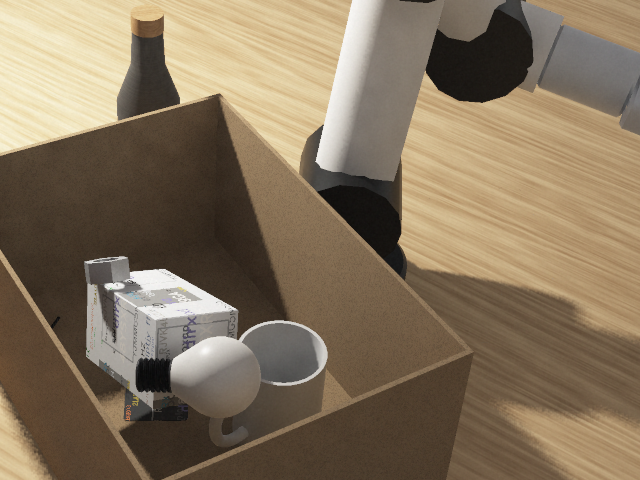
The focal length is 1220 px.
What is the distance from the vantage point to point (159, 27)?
109.9cm

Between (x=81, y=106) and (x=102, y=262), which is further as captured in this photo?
(x=81, y=106)

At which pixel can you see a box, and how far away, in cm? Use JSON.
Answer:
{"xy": [151, 325], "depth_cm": 90.0}

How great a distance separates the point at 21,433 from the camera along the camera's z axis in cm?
101.0

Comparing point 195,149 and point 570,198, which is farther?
point 570,198

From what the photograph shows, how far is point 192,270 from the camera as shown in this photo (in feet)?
3.87

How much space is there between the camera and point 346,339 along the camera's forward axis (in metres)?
1.04

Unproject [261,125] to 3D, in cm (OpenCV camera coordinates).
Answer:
(-6.7, -13.0, 138.3)

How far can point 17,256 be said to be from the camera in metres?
1.09

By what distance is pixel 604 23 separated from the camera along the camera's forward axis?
5.349 feet

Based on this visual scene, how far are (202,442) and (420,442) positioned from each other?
20.0cm

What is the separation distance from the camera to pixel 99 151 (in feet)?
3.53

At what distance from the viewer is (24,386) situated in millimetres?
979

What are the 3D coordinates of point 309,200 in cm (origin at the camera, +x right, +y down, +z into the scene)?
(-0.9, -3.3, 102.1)

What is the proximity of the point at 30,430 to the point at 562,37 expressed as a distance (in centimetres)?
56.5

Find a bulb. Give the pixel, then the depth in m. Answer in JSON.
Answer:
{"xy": [205, 376], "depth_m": 0.857}

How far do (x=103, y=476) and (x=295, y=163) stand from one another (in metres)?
0.56

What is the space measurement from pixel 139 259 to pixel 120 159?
126mm

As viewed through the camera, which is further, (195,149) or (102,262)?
(195,149)
